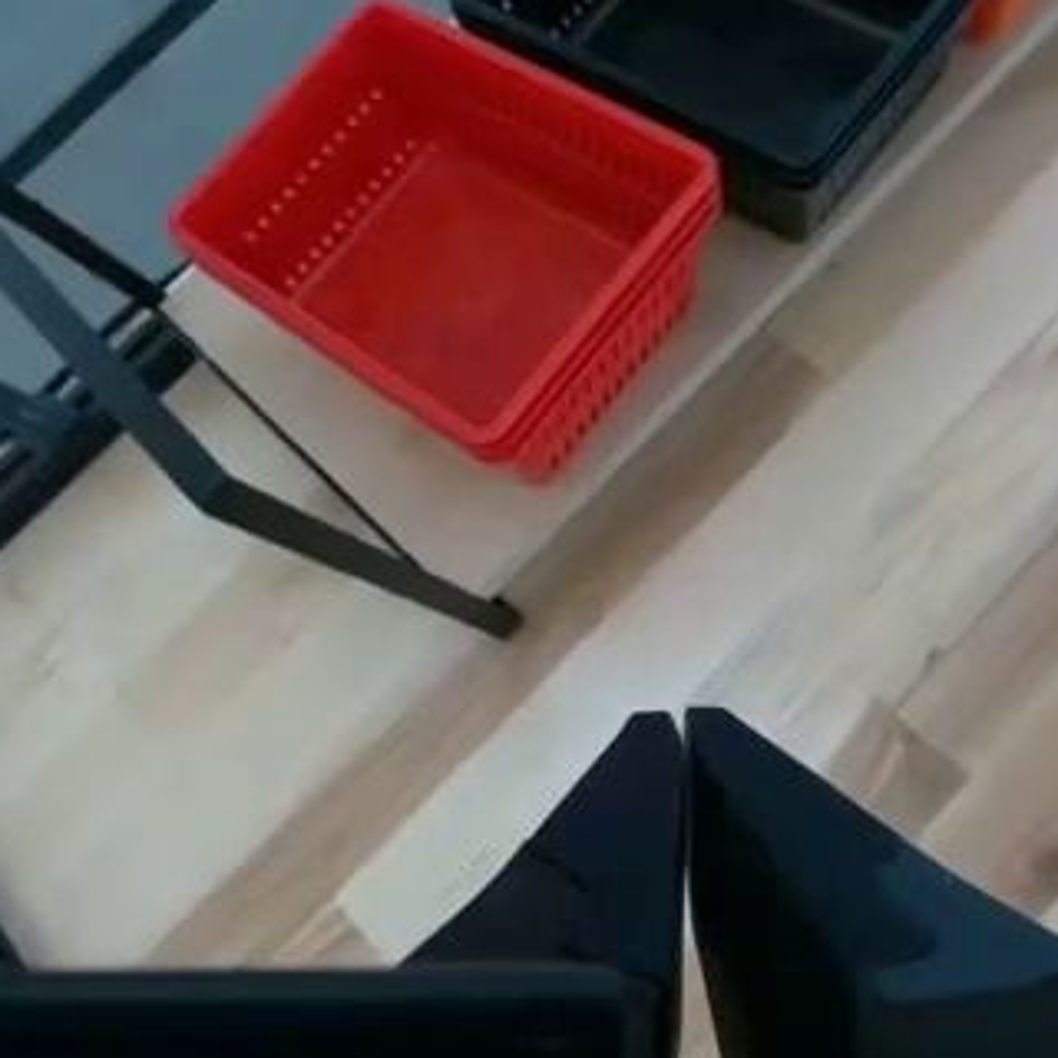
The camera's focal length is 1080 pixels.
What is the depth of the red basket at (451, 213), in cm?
39.6
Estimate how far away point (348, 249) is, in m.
0.419
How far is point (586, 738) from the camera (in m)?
0.389
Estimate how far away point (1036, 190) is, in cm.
42.4
